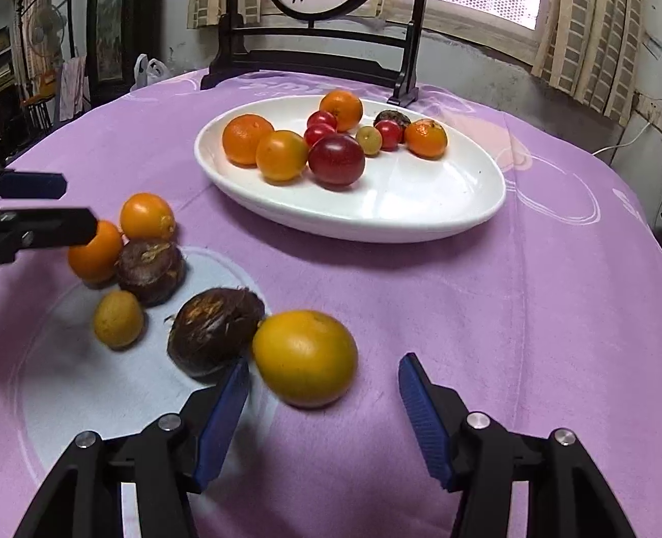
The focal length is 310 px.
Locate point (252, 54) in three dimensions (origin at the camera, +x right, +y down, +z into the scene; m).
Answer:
(-0.141, -0.394, 0.462)

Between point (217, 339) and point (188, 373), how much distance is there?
0.081 ft

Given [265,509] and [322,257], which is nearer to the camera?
[265,509]

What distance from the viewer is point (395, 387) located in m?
0.129

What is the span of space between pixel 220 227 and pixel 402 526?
0.622 feet

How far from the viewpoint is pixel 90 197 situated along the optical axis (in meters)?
0.210

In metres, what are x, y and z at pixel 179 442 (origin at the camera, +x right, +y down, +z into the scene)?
(-0.039, 0.044, 0.065)

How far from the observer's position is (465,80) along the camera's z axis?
0.818 meters

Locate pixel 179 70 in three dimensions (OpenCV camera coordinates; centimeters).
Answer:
(-74.8, -100.5, 120.5)

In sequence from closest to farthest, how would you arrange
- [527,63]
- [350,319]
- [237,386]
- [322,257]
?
[237,386] < [350,319] < [322,257] < [527,63]

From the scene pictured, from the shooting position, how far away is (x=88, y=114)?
0.345 m

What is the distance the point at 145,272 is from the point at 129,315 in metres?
0.027

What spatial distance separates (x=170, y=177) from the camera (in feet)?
0.757

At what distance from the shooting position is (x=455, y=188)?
246 millimetres

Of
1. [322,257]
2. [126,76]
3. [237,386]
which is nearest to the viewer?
[237,386]

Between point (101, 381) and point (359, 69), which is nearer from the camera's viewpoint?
point (101, 381)

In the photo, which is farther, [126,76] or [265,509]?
[126,76]

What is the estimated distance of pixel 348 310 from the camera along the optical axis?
157mm

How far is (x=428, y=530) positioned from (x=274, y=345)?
0.095 metres

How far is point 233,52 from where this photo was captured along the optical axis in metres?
0.469

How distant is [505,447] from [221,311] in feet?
0.346

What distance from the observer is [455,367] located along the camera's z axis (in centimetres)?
13.7

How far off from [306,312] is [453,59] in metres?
1.047
